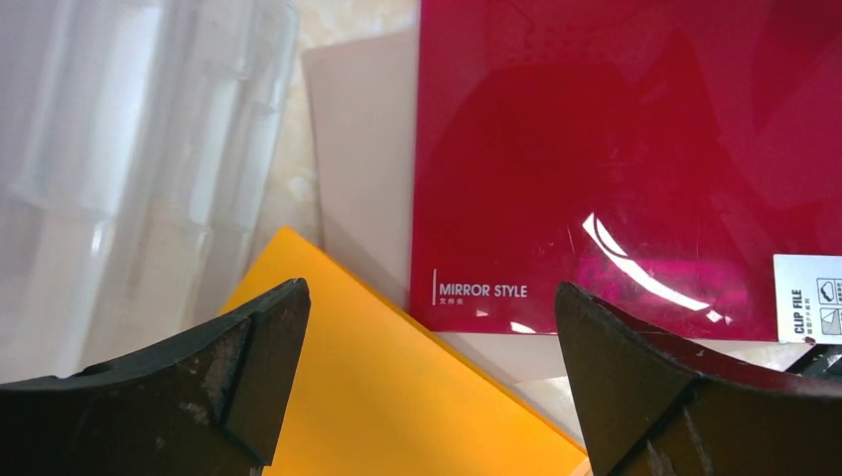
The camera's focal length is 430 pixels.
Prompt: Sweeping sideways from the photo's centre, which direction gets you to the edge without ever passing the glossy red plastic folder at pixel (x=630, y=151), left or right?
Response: left

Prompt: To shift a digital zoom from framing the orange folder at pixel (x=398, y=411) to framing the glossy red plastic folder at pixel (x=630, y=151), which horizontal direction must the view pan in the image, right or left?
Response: right

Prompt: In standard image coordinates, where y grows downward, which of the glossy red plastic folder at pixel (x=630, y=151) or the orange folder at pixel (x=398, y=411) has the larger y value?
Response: the orange folder

